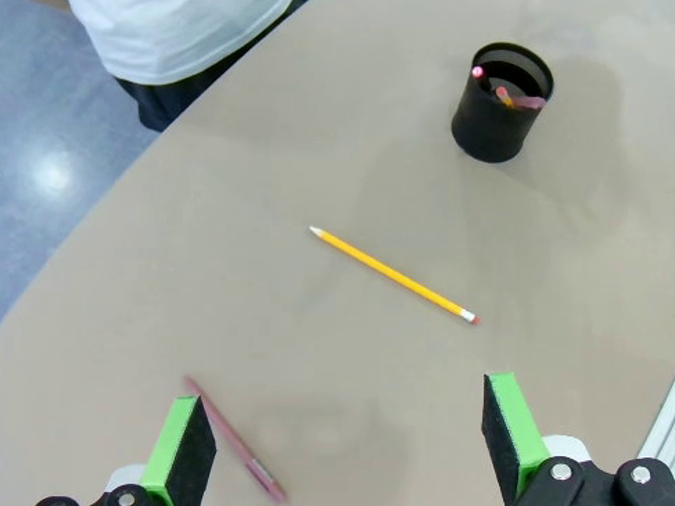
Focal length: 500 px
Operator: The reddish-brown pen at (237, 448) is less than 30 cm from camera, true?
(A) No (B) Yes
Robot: (A) No
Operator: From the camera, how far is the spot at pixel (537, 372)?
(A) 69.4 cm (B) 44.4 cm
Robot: (B) 44.4 cm
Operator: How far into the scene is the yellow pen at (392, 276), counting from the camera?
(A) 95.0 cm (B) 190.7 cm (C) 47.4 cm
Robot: (C) 47.4 cm
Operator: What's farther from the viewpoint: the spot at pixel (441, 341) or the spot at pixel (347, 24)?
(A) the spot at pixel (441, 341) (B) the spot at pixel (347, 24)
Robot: (B) the spot at pixel (347, 24)
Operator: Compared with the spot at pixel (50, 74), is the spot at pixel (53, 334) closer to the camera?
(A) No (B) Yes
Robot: (B) Yes
